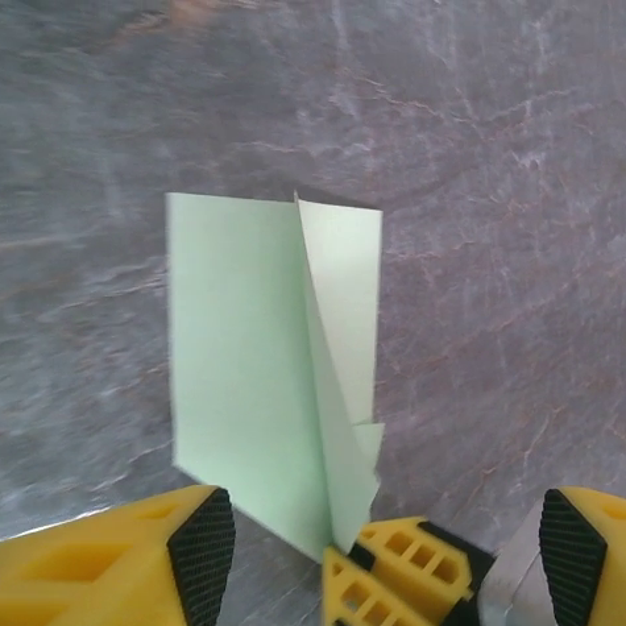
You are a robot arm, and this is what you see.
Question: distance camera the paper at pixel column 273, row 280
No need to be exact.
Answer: Roughly 205 millimeters.

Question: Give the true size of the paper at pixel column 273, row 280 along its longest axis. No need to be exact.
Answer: close to 139 millimeters

